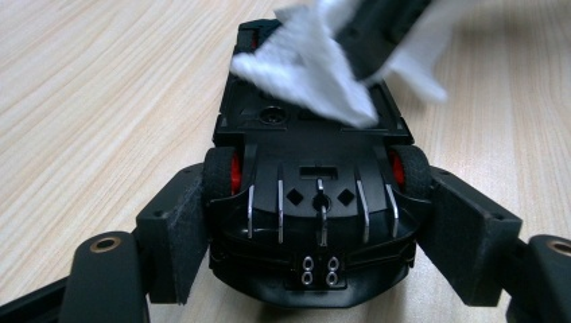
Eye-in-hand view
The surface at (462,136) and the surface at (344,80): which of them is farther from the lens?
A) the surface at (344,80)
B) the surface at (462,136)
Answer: B
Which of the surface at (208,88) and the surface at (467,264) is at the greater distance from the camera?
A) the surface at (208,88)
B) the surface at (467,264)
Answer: A
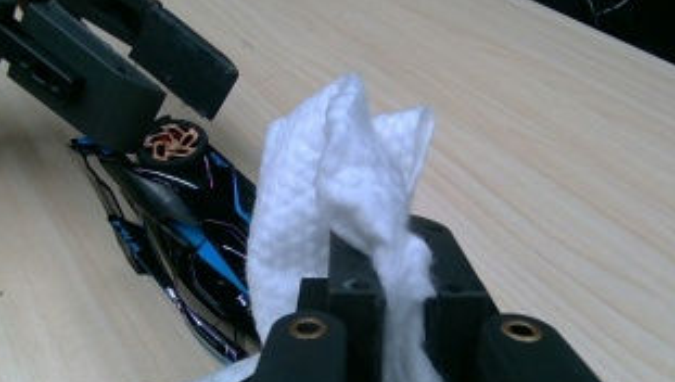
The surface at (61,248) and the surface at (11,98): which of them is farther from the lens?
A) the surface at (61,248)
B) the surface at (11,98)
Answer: B
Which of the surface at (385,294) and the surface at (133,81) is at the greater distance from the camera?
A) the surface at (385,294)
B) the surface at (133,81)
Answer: B
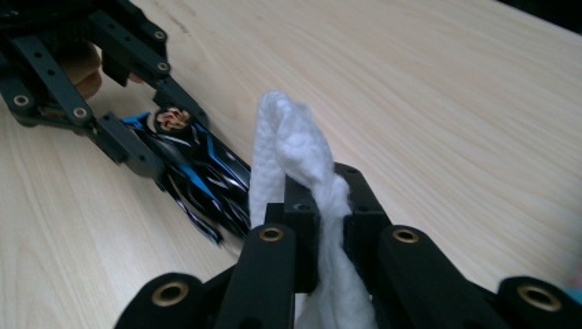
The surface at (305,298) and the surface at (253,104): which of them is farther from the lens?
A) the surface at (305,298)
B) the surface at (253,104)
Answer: B
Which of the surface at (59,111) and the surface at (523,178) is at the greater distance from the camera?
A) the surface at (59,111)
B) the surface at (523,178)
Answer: B
